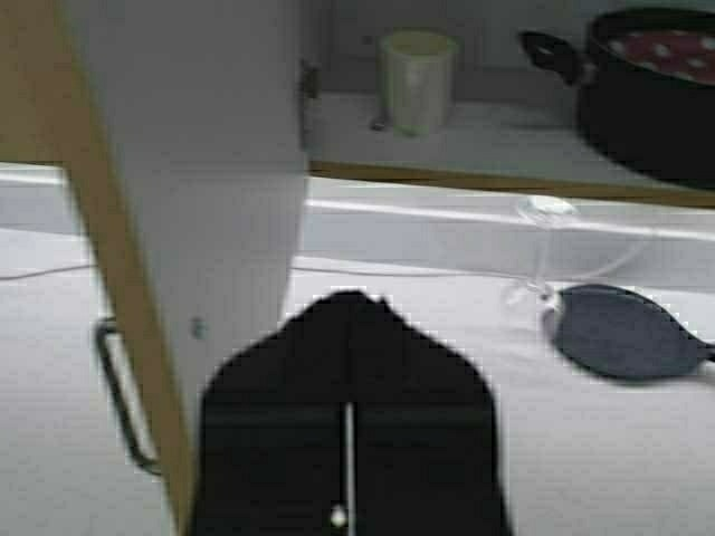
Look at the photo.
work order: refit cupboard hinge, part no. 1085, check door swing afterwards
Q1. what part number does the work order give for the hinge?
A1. the work order gives part no. 1085.

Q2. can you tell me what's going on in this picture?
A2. a dark gripper points toward an open cupboard holding a pale cup and a dark pot, with a clear stemmed glass and a dark paddle-shaped item with a handle on the white surface beyond.

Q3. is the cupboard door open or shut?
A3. the cupboard door is open.

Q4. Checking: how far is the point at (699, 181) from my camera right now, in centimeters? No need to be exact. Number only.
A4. 67

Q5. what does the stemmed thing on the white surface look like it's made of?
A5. clear glass, or something like it

